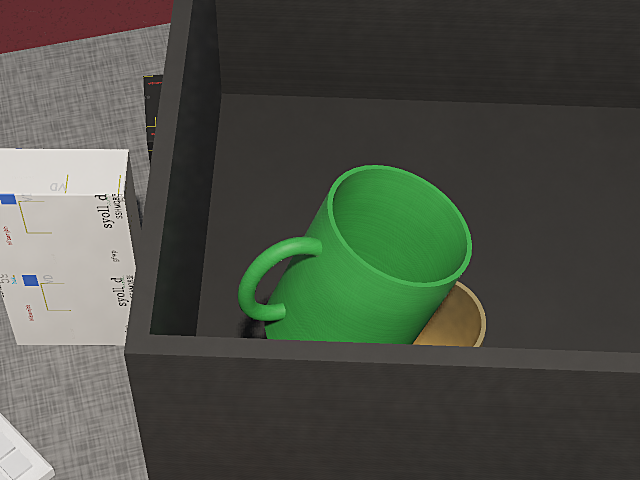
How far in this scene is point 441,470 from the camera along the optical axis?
854mm

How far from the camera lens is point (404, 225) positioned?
0.857 m

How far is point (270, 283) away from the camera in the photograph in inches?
41.24

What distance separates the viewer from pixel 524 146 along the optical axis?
113.0cm

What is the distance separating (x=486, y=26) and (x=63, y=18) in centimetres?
111.7

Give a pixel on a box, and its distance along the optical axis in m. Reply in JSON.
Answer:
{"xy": [68, 244], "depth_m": 0.915}

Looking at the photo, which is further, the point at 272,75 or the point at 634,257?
the point at 272,75

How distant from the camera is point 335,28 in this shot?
43.07 inches

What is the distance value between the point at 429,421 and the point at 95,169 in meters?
0.267

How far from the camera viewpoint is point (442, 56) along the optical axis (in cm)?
111.5

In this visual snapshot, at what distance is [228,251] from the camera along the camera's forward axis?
106.5 centimetres

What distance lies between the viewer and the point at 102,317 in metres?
0.986

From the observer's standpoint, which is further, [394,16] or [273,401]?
[394,16]

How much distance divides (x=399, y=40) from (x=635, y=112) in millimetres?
211

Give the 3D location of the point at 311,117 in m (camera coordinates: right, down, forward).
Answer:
(-0.007, -0.101, 1.146)

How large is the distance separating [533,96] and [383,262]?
1.073ft

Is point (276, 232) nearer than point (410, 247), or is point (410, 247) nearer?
point (410, 247)

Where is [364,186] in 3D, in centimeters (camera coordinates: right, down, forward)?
(2.7, -3.2, 83.5)
